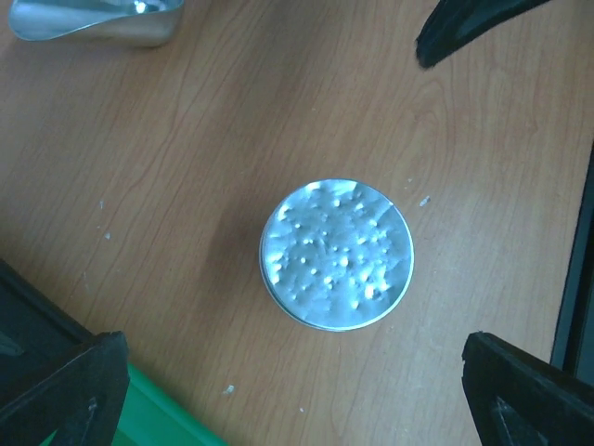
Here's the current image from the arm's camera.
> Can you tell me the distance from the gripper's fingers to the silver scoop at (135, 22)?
25.4 cm.
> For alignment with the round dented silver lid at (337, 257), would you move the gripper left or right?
Right.
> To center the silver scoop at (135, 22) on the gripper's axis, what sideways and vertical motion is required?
Left by 11.1 cm / up by 9.3 cm.
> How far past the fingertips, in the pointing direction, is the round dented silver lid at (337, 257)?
9.8 cm.
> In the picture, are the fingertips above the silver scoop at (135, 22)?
No.
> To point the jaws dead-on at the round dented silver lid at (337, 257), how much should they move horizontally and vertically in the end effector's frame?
Right by 2.2 cm / down by 2.7 cm.
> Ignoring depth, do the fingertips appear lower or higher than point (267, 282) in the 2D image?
Lower.
